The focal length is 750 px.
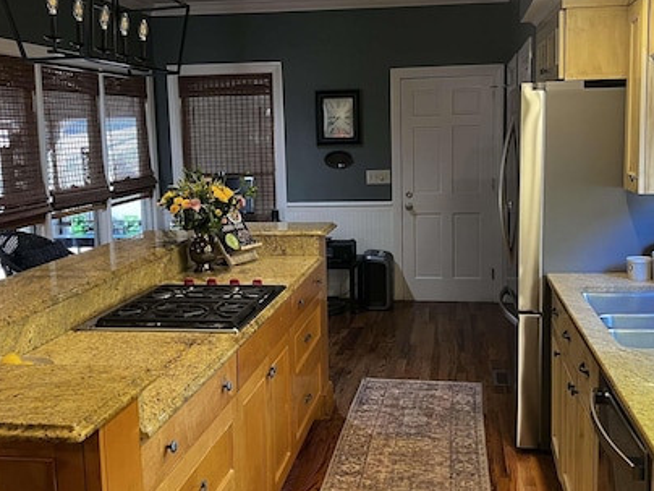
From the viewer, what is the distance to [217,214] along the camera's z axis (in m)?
3.41

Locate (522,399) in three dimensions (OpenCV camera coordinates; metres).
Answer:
(0.91, 0.71, 3.45)

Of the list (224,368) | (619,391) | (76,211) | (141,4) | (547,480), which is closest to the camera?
(619,391)

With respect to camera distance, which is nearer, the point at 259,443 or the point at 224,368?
the point at 224,368

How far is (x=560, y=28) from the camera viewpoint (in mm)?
3254

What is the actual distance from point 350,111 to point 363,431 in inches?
134

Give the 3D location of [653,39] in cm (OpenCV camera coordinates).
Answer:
(123, -77, 277)

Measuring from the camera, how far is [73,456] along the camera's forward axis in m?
1.32

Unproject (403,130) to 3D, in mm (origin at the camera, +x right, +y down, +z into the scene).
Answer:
(663, -991, 6399)

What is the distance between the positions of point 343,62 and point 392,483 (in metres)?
4.13

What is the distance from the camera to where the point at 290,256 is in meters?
3.86

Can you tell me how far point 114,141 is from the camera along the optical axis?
234 inches

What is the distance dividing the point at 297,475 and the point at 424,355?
75.5 inches

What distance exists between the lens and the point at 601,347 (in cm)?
219

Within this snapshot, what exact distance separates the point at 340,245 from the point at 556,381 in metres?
3.32

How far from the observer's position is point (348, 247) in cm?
627

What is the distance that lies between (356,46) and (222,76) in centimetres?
121

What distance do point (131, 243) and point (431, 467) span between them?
1.71 meters

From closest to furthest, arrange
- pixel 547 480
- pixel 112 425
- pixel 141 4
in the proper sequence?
1. pixel 112 425
2. pixel 547 480
3. pixel 141 4

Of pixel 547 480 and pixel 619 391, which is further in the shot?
pixel 547 480

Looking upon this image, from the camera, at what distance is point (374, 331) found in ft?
18.6

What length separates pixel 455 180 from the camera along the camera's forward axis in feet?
20.9

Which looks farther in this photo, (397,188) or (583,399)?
(397,188)
